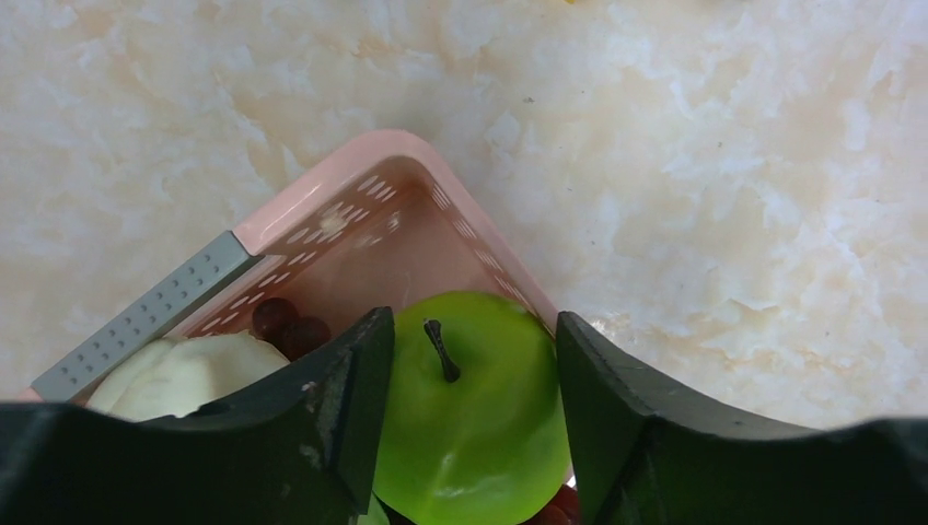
Question: How far the fingers are from the pink basket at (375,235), in cm?
Answer: 9.8 cm.

Question: Does the end effector have to travel left to line up with the grey strip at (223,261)? (yes/no)
Answer: Yes.

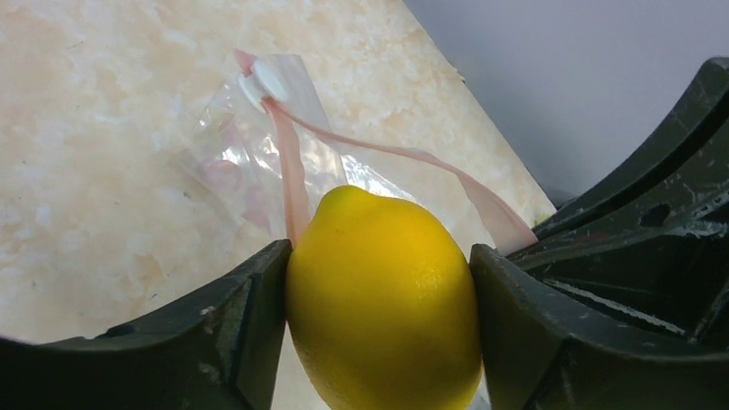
Question: How far the fingers are from the white slider, in cm?
Answer: 26.3 cm.

